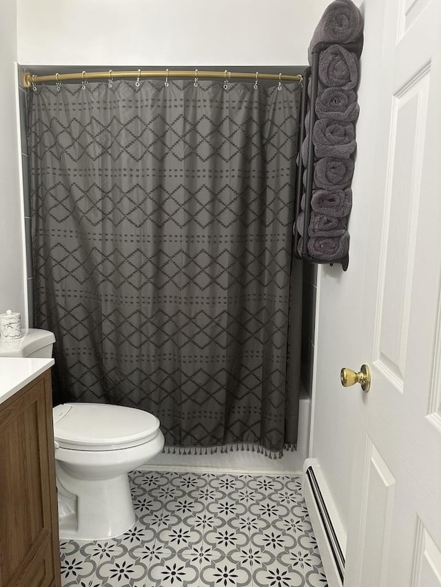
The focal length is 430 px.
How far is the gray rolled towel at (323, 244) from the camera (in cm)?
163.2
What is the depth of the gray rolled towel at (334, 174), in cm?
159.8
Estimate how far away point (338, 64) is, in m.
1.525
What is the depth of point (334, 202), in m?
1.613
